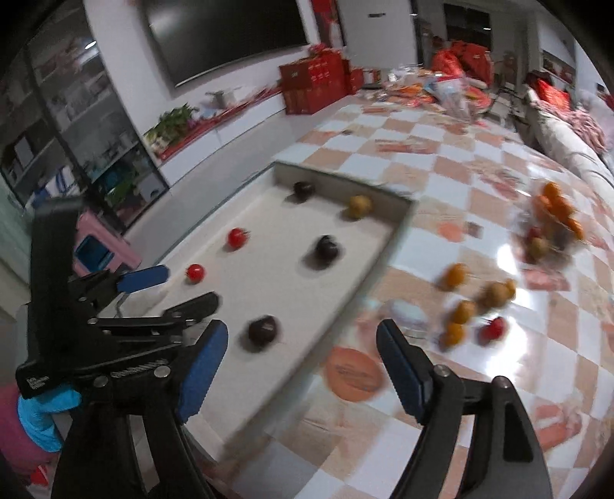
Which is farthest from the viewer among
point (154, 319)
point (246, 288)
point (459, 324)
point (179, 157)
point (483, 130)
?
point (179, 157)

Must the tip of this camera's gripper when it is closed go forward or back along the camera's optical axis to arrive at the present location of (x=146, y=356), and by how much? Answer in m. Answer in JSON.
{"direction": "back", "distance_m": 0.026}

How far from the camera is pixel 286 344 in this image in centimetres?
18.8

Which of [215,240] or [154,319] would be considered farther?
[215,240]

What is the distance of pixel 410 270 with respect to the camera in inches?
8.37

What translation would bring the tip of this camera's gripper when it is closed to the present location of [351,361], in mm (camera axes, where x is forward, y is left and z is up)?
(46, -39, -43)

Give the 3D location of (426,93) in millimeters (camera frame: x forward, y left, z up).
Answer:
(725, -551, 740)

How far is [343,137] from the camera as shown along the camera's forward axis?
0.399 meters

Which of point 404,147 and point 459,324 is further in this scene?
point 404,147

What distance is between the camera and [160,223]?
4.429ft

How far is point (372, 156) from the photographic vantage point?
34.4 centimetres

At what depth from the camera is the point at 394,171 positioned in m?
0.311

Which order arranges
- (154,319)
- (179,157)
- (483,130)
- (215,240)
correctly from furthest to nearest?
(179,157)
(483,130)
(215,240)
(154,319)

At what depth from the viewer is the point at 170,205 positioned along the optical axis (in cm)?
145.0

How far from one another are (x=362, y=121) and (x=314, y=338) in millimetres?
457

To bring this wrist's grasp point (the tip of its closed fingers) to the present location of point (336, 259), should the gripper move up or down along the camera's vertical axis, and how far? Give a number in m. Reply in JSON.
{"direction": "up", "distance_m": 0.039}

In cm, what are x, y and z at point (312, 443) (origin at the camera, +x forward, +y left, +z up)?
(13.9, -0.8, -13.6)

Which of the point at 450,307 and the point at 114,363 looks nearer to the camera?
the point at 114,363

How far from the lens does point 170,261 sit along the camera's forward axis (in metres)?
0.252

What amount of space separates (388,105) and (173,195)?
157.4cm

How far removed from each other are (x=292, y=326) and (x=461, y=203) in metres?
0.259

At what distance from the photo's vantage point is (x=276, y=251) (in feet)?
0.831

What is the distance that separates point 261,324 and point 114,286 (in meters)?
0.139

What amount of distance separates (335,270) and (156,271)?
6.99 inches

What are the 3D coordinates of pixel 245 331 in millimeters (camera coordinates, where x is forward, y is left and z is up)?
(201, 50, -62)

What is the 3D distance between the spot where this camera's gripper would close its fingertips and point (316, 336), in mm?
65

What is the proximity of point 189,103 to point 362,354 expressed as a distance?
7.080 ft
